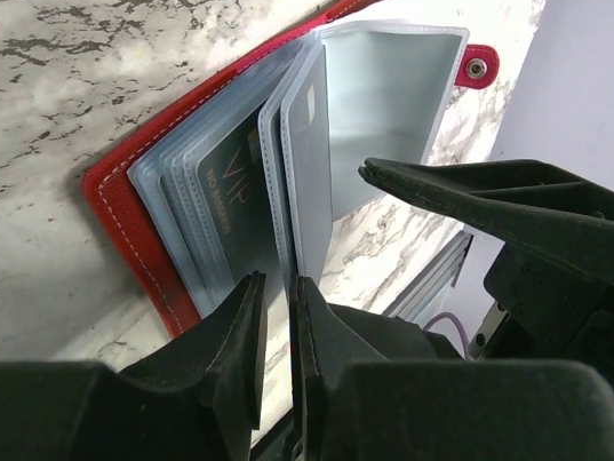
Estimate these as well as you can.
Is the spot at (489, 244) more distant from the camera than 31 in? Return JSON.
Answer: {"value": false}
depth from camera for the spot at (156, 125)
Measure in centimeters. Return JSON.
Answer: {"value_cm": 11.8}
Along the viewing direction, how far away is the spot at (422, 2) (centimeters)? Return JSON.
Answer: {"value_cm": 22.1}
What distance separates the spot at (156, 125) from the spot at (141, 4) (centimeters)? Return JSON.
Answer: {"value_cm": 2.9}
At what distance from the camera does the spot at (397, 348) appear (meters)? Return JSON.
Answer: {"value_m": 0.181}
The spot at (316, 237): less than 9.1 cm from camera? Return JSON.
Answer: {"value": false}
